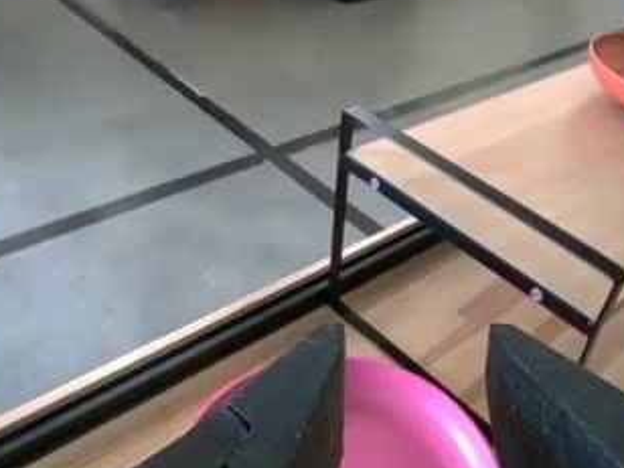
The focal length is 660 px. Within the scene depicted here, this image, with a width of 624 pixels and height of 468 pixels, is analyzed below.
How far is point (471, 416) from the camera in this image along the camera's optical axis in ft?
1.50

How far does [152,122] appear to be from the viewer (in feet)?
8.31

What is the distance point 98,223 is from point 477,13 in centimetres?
276.5

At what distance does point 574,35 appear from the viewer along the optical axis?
12.140 feet

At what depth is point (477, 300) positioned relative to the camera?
1.814 ft

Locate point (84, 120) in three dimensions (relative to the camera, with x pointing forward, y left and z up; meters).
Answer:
(2.508, 0.839, 0.420)

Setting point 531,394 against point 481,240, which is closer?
point 531,394

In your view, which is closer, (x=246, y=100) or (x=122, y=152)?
(x=122, y=152)

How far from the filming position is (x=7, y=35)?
3.05 metres

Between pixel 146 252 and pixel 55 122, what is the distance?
866mm

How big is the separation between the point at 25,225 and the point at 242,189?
65.7 centimetres

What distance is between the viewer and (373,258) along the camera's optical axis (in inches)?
22.35

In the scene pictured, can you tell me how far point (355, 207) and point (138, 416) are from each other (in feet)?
5.71

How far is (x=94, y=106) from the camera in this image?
2.60 metres

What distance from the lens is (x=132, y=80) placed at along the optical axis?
2805 millimetres

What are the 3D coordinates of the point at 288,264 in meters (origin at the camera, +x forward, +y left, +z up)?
(1.900, 0.063, -0.088)

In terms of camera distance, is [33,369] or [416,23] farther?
[416,23]

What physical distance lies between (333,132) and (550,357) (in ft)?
8.25

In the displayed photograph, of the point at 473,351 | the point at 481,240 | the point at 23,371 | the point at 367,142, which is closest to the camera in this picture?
the point at 481,240

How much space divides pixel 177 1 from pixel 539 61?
76.64 inches

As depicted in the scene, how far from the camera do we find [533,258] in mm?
365

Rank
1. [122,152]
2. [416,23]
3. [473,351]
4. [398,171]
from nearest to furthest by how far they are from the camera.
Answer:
[398,171] < [473,351] < [122,152] < [416,23]

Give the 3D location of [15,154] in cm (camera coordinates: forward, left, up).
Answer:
(228.3, 99.0, 26.5)
